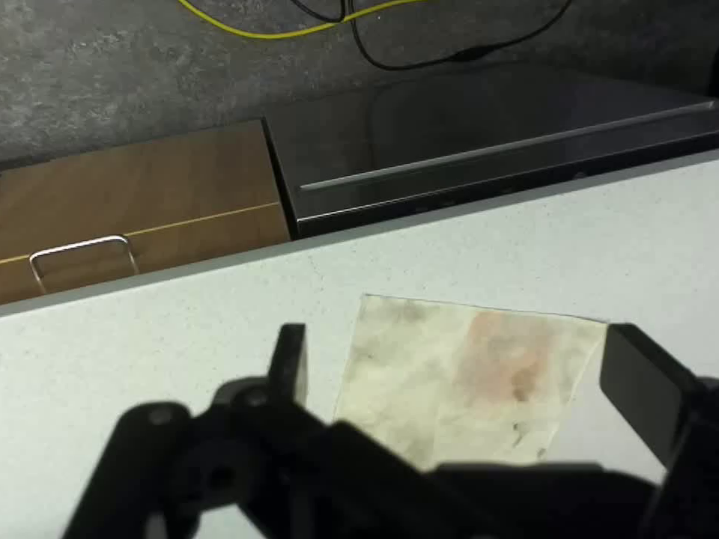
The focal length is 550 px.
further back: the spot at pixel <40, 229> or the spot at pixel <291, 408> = The spot at pixel <40, 229>.
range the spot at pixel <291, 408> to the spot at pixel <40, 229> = 77.8 centimetres.
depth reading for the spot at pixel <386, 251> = 54.1 centimetres.
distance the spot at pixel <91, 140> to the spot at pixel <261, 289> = 99.2 centimetres.
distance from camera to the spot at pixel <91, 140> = 129.7 centimetres.
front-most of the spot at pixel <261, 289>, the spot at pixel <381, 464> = The spot at pixel <381, 464>.
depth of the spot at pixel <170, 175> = 93.0 centimetres.
